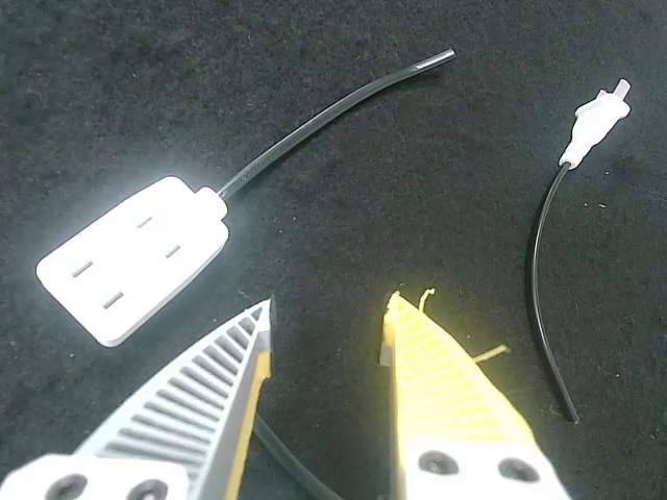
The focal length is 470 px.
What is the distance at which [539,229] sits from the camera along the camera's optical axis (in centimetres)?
21.5

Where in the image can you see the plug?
[596,121]

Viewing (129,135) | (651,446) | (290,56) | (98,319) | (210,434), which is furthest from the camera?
(651,446)

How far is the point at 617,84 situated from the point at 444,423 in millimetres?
254

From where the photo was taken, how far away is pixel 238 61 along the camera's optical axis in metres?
0.173

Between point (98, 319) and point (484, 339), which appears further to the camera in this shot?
point (484, 339)

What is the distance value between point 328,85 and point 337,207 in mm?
48

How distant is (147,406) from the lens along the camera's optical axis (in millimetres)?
91

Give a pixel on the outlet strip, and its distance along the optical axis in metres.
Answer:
(133, 256), 0.130 metres

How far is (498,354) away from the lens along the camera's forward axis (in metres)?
0.196

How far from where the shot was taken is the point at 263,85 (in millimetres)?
175

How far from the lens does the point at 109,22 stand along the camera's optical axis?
158 millimetres

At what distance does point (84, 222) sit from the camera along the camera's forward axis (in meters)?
0.144

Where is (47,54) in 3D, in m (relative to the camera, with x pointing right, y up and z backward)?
(-0.086, 0.060, -0.150)

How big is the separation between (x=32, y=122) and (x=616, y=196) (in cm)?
26.2

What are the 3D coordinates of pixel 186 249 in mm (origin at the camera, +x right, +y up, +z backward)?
(-39, -2, -136)

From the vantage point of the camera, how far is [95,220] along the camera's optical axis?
0.476 feet

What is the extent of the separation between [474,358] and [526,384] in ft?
0.087

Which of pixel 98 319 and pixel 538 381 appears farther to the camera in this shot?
pixel 538 381
